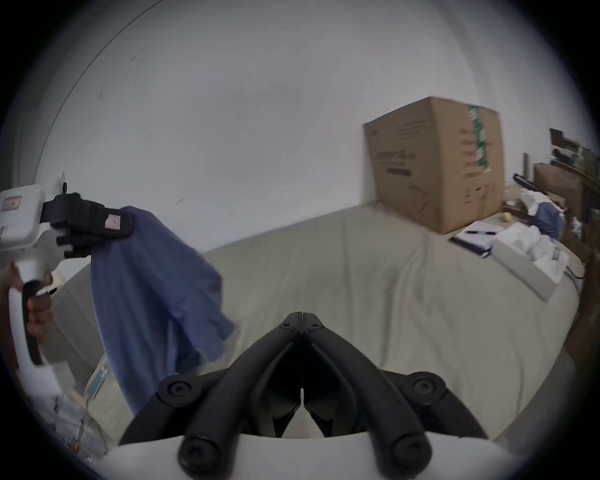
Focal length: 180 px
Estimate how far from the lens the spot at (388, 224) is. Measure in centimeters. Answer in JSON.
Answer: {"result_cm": 73.2}
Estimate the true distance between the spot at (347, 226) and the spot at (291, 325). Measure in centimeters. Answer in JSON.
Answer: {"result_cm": 78.9}
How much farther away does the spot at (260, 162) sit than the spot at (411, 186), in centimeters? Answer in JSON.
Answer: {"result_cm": 30.0}
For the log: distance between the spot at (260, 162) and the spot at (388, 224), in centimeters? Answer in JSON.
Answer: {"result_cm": 77.4}
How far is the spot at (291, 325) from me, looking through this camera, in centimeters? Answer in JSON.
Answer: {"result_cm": 9.1}
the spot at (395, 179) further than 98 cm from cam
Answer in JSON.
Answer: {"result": false}
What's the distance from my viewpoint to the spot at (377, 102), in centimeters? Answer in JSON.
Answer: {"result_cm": 82.8}
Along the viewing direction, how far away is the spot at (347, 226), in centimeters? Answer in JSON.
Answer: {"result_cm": 83.7}
